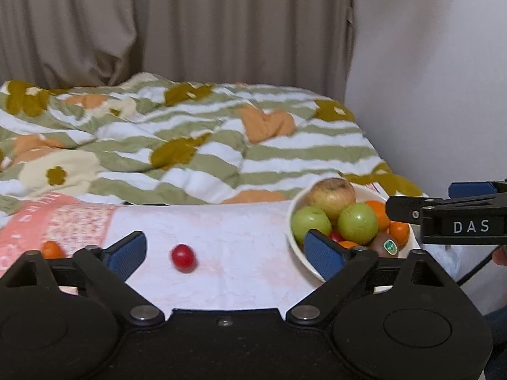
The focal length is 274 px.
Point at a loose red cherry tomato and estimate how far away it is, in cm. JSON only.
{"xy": [183, 257], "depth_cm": 32.0}
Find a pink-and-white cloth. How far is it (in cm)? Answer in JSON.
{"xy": [226, 224], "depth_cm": 39.1}
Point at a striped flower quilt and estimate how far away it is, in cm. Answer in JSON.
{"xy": [171, 136], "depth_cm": 91.4}
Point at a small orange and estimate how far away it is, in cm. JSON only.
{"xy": [51, 249], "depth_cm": 30.4}
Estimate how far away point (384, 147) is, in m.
1.036
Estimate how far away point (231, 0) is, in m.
1.153
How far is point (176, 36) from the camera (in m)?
1.269
